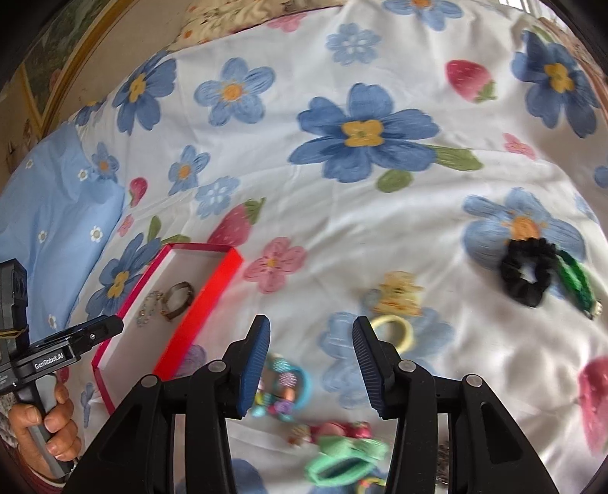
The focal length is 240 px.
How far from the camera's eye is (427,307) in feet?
0.586

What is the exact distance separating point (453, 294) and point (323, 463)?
0.169m

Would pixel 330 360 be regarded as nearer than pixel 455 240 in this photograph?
Yes

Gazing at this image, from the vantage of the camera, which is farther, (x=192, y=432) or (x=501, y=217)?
(x=501, y=217)

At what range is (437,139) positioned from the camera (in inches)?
13.01

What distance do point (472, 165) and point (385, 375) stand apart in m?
0.353

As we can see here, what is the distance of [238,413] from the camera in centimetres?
6.1

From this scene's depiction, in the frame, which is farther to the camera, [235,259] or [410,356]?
[235,259]

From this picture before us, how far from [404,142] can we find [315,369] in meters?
0.373

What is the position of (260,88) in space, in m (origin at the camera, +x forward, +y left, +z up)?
(0.417, 0.093, 0.337)

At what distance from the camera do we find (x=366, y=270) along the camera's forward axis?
226 millimetres

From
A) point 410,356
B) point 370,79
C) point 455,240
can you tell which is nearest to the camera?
point 410,356

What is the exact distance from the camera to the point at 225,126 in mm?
467

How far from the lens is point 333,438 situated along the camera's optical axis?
11.7 cm

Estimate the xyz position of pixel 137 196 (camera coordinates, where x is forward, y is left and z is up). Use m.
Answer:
(0.608, 0.532, 0.170)

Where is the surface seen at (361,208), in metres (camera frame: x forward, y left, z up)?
(0.283, -0.070, 0.048)

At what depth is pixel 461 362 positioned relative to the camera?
0.444 feet

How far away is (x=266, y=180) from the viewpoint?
0.417 meters

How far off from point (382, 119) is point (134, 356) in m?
0.585

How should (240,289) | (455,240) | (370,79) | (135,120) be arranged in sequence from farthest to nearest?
(135,120) > (370,79) > (240,289) > (455,240)

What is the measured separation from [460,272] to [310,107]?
41.7cm

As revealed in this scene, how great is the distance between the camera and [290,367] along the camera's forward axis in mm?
183

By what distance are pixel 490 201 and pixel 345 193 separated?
0.197 meters
